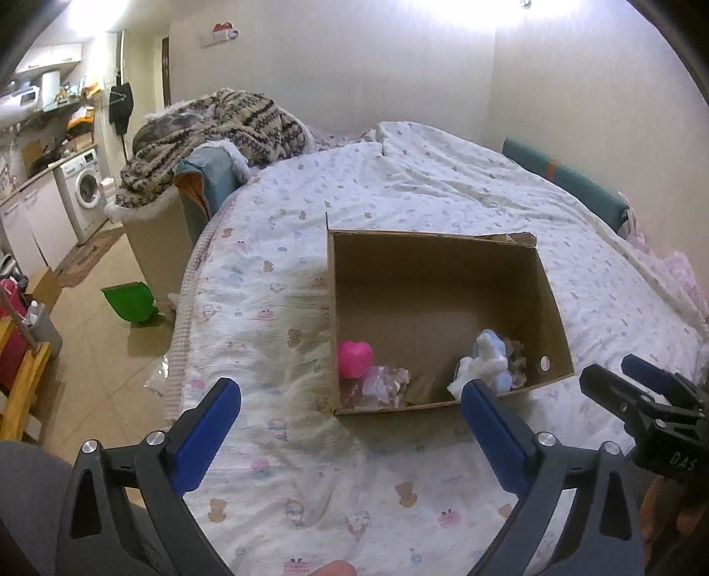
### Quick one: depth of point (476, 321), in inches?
roughly 14.7 inches

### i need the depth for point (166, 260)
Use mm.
roughly 746 millimetres

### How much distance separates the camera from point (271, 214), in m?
roughly 0.534 metres

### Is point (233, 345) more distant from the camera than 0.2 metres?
yes

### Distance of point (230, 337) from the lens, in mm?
roughly 339 millimetres

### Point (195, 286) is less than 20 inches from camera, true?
yes

